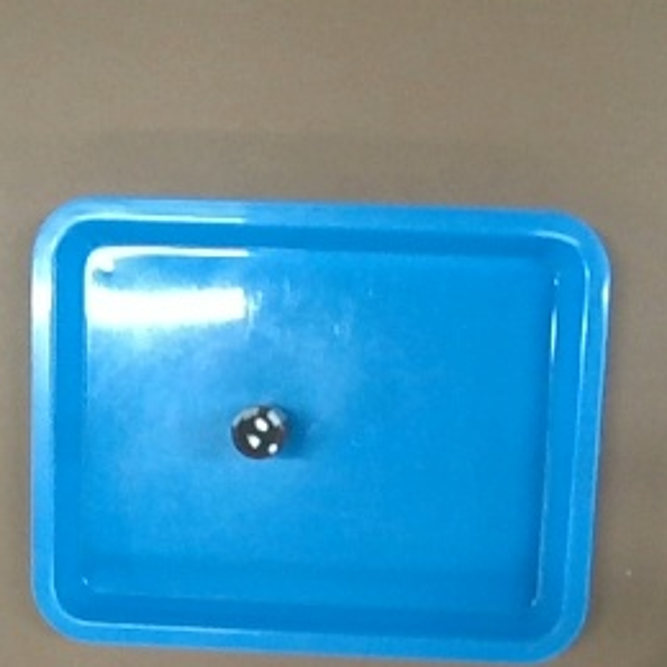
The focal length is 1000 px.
The breadth of the blue tray is about 33.5 centimeters.
The z-distance from the camera to the blue tray is 61.7 centimeters.
